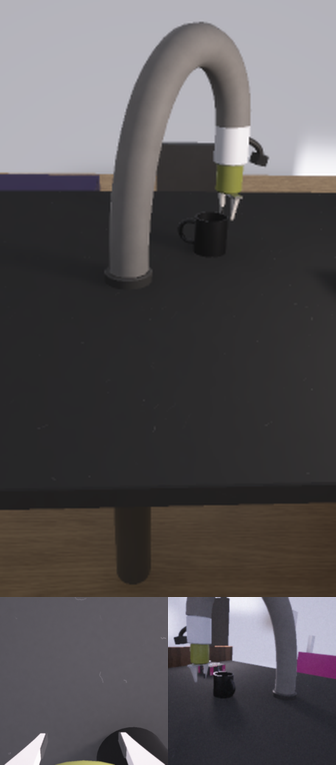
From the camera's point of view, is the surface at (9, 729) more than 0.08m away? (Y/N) Y.
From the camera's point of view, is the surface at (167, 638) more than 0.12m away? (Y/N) Y.
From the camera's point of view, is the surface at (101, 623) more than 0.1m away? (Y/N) Y.
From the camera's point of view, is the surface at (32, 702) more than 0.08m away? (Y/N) Y.
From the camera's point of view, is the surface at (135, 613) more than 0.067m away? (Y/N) Y.
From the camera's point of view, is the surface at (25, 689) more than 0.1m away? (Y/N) Y.
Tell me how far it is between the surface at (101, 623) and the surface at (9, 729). 0.132m.
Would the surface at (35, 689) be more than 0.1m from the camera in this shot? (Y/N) Y.
